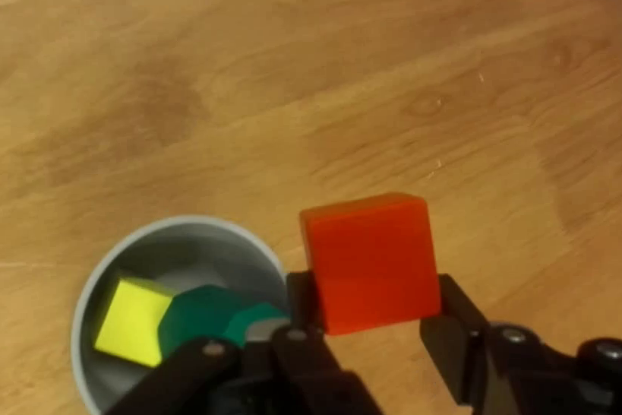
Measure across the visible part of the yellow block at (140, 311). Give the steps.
True span ≈ 3.2 cm
Opposite edges: (124, 360), (150, 283)
Span in pixels = sqrt((150 - 124)^2 + (360 - 283)^2) = 81 px
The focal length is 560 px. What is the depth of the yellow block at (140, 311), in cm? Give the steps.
Distance from the camera = focal length * true span / span in pixels = 560 * 3.2 / 81 = 22.1 cm
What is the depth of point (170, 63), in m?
0.26
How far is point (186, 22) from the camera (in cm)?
26.6
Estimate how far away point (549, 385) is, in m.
0.10
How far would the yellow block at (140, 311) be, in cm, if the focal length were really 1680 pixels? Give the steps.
Distance from the camera = focal length * true span / span in pixels = 1680 * 3.2 / 81 = 66.4 cm
